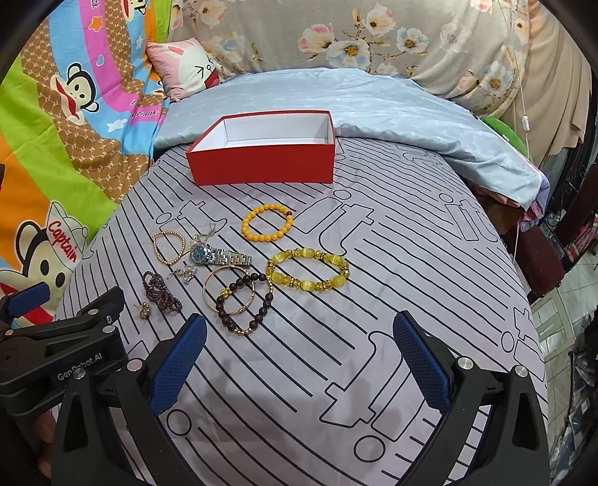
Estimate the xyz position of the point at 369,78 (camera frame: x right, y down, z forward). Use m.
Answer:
(0.328, -0.824, 0.844)

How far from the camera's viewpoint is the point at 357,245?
263mm

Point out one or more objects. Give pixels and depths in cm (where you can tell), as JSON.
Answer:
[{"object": "dark bead bracelet", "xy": [245, 305]}, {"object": "yellow bracelet", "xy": [308, 271]}, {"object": "orange bead bracelet", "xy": [267, 222]}, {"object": "silver watch", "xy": [217, 257], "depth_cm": 25.2}, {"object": "thin gold bangle", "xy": [204, 293]}]

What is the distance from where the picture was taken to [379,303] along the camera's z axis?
0.705 feet

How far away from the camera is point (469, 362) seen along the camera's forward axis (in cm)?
6.1

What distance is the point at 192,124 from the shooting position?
48.2 centimetres

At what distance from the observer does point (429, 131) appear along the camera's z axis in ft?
1.505

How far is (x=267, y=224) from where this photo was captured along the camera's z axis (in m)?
0.288

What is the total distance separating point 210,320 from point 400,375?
18.4 cm

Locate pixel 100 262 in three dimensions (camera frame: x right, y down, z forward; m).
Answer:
(-0.297, 0.016, 0.250)

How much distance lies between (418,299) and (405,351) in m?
0.138

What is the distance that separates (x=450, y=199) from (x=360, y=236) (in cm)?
19.3

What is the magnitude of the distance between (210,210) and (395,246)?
25.3 centimetres

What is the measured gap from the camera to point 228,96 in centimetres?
66.4

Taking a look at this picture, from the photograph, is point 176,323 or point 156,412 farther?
point 176,323

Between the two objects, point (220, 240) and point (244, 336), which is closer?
point (244, 336)

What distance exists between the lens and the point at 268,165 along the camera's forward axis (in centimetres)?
32.4

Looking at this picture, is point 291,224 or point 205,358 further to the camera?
point 291,224
